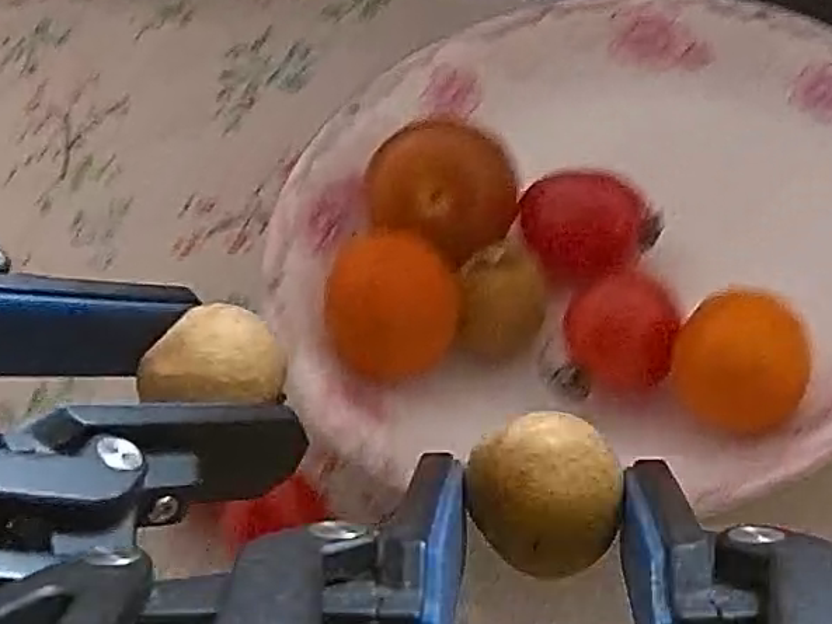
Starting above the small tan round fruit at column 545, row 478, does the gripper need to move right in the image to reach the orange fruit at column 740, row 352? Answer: Yes.
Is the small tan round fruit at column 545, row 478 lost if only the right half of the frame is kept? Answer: No.
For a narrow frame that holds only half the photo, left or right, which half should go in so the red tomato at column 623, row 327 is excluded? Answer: Left.
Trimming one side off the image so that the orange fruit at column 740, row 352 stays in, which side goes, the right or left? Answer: Left.
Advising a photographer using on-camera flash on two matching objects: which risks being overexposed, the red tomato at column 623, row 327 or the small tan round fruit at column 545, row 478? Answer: The small tan round fruit.
